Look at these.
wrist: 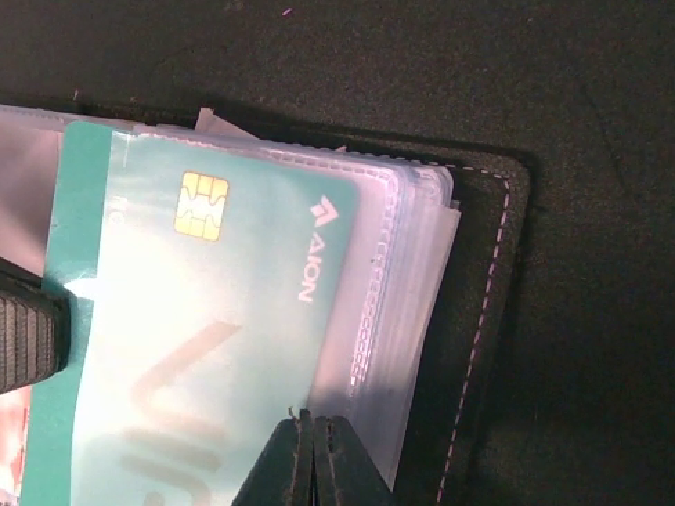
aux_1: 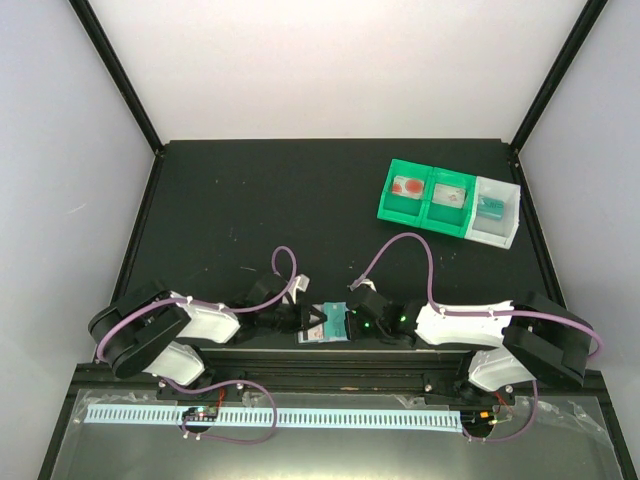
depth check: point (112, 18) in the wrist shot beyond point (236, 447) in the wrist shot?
yes
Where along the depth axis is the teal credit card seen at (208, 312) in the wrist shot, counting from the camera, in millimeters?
Roughly 99 mm.
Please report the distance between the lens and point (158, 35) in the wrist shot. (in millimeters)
That's 121 mm.
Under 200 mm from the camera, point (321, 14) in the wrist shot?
yes
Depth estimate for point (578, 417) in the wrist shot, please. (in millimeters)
Point (578, 417) in the wrist shot sits about 92 mm away.
